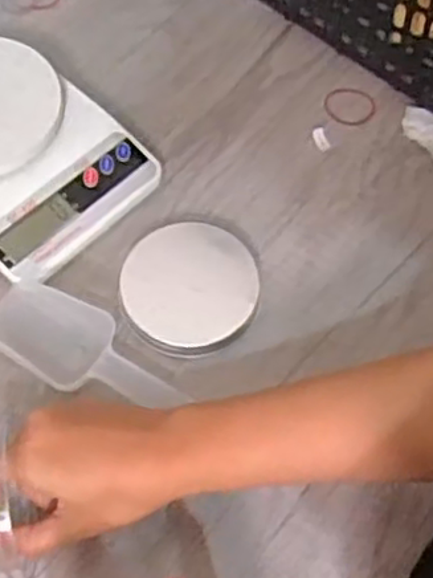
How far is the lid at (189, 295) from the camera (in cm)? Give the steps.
Edges: (118, 287), (260, 287)
Actual span: about 9.0 cm
Span in the image = 260 - 118 = 142 px
Focal length: about 790 px
Depth = focal length * actual span / span in the image = 790 * 9.0 / 142 = 50.1 cm
